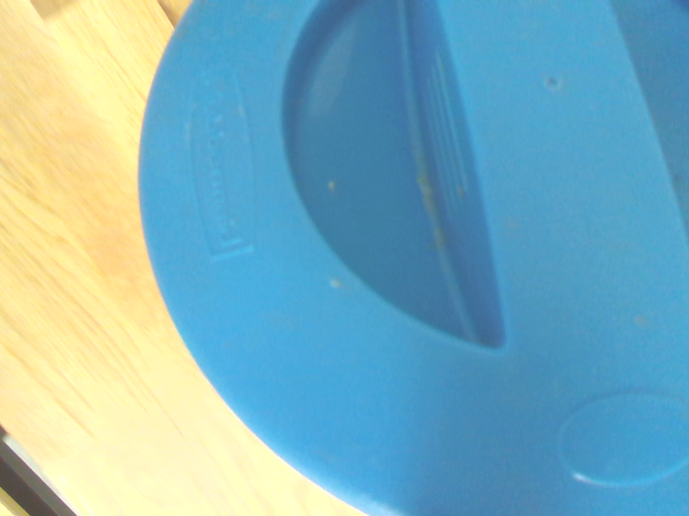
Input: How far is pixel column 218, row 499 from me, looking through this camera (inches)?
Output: About 16.6 in
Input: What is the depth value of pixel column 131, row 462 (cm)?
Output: About 40.5 cm
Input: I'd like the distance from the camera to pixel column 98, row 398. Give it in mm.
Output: About 387 mm
